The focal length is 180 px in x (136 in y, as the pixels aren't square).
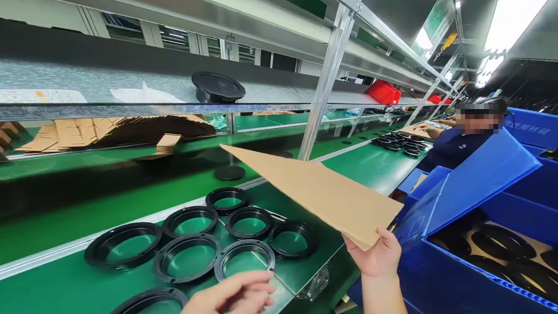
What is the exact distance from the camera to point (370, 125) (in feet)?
11.688

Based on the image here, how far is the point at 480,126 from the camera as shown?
3.037 ft

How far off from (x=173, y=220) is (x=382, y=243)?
1.600 feet

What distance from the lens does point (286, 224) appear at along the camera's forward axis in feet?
1.675

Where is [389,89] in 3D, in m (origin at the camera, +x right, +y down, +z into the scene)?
(0.761, -0.610, 1.206)

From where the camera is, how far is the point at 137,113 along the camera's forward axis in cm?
37.5

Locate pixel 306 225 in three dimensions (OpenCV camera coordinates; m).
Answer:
(0.076, 0.246, 0.450)

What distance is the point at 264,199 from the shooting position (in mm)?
584

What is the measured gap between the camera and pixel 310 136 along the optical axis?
2.463 ft

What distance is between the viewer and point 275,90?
699 mm

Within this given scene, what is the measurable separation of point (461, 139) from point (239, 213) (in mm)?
1565

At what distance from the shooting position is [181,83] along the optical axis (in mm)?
509

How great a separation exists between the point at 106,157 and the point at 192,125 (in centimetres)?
43.9

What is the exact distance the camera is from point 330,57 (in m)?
0.577

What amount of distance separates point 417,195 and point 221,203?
0.876m

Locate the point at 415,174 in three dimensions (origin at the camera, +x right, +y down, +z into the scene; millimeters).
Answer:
(878, 148, 1035)
